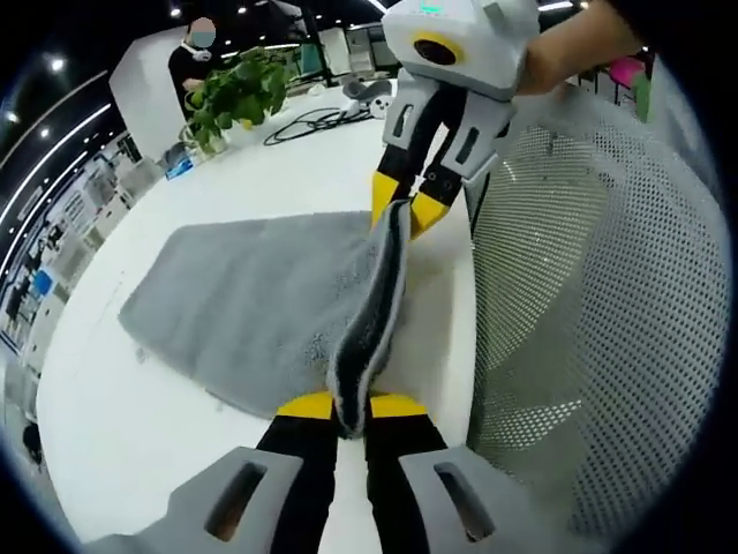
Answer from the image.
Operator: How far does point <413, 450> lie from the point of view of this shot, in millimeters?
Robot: 62
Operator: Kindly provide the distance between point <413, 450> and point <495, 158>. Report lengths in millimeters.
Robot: 164
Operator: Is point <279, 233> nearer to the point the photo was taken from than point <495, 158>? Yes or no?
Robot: no
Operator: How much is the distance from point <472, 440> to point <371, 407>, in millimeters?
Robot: 82
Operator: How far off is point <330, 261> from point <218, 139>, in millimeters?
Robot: 728
